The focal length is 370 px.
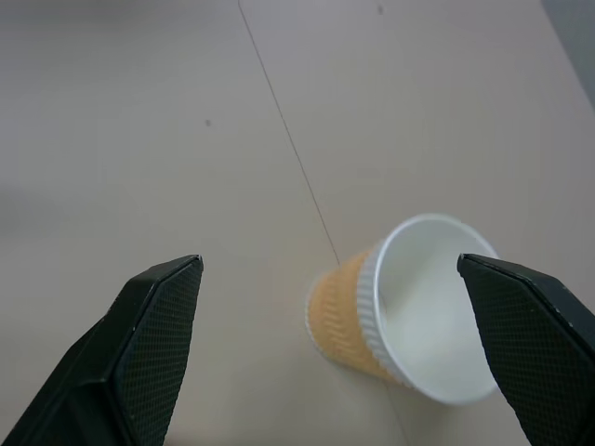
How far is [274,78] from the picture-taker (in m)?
0.257

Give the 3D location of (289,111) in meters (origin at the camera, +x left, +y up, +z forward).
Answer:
(0.002, 0.077, 0.254)

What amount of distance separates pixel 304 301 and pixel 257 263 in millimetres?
37

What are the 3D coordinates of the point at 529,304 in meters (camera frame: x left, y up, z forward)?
(-0.047, -0.016, 0.072)

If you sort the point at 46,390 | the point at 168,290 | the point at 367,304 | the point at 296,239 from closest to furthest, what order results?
the point at 46,390
the point at 168,290
the point at 367,304
the point at 296,239

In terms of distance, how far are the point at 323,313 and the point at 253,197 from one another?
0.081 m

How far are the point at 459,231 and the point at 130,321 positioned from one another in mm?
145

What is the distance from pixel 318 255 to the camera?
23.3 cm

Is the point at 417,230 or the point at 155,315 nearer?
the point at 155,315

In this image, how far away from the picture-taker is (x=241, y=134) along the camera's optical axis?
23.4 centimetres

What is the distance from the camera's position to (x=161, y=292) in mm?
74

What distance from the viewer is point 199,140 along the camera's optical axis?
221 millimetres

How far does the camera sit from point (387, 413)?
220 millimetres

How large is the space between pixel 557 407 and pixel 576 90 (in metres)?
0.520

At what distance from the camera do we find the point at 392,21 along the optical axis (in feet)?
1.066

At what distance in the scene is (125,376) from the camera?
0.060 meters

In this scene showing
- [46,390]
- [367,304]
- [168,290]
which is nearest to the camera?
[46,390]

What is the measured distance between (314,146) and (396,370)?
0.160 meters

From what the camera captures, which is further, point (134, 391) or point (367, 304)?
point (367, 304)

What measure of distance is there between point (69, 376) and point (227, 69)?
225 millimetres

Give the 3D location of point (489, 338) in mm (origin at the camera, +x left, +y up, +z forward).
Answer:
(-47, -28, 88)

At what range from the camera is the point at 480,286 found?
3.64 inches

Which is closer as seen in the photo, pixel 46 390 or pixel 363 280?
pixel 46 390
